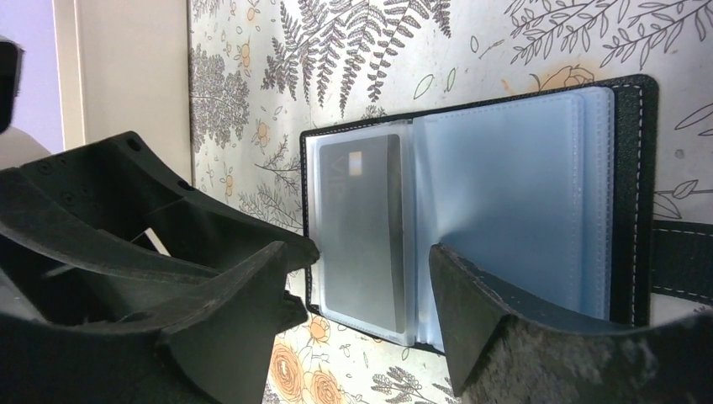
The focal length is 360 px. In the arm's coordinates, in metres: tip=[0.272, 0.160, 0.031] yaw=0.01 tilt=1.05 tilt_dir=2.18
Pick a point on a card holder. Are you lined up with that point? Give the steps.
Card holder: at (515, 166)
Where the gripper would land if lowered vertically: (385, 245)
Offset right in the picture ~ 0.056 m
Offset up in the picture ~ 0.033 m
Picture right, in the arm's axes = (cos(yaw), sin(yaw)) = (cos(0.01), sin(0.01)) = (1.000, 0.010)
Picture up, in the arm's axes = (-sin(yaw), cos(yaw)) = (-0.010, 1.000)
Move = offset right * picture right + offset up * picture up = 0.056 * (1.000, 0.010) + 0.033 * (-0.010, 1.000) = (0.056, 0.034) m
New position = tip + move = (0.272, 0.160) + (0.056, 0.034) = (0.328, 0.194) m
Length of the move = sqrt(0.056**2 + 0.034**2) = 0.066 m
Lined up (within 0.02 m)? 0.066 >= 0.02, so no
